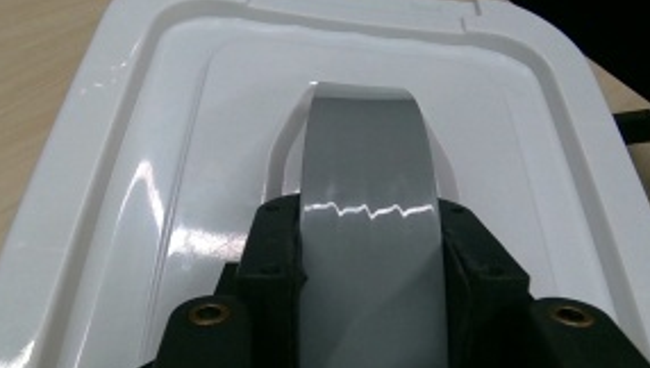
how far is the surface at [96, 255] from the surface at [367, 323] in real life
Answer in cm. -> Around 7.8 cm.
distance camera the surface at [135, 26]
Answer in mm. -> Depth: 166 mm.
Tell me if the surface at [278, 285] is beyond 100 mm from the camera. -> No
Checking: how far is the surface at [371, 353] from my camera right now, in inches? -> Its depth is about 3.2 in.
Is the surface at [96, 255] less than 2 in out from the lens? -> No
